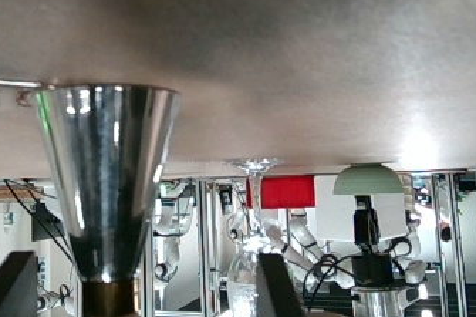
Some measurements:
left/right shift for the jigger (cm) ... 0.8 to the left
